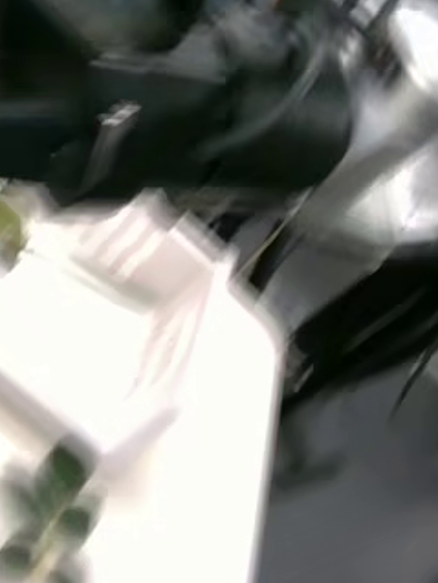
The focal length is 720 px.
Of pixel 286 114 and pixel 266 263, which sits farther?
pixel 266 263

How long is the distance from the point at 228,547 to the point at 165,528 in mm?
81

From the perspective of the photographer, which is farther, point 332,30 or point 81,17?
point 332,30

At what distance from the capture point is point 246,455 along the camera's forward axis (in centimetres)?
85.0

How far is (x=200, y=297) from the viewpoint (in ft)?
2.551

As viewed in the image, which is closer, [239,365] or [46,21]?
[46,21]

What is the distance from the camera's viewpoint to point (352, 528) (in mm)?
2360

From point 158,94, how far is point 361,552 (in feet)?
7.548

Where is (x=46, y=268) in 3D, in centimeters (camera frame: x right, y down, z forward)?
(-18.8, -2.5, 77.1)

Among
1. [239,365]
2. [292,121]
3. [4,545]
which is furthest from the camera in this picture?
[239,365]

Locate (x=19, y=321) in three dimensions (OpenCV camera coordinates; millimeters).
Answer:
(-197, 30, 695)

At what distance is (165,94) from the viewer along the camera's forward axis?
0.250 metres

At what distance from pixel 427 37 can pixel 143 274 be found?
0.539 metres

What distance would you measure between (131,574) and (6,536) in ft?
0.408

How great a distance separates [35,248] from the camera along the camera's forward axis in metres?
0.776

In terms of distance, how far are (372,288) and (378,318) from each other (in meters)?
0.118

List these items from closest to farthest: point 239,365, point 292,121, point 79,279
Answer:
1. point 292,121
2. point 79,279
3. point 239,365

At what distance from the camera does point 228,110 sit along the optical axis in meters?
0.276

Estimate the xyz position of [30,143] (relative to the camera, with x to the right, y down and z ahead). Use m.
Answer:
(-0.064, -0.050, 0.237)

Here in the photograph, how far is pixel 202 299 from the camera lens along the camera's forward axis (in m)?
0.768

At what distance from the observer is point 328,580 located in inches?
84.10

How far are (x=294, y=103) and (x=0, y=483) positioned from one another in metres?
0.428

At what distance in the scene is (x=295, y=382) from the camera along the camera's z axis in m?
2.595
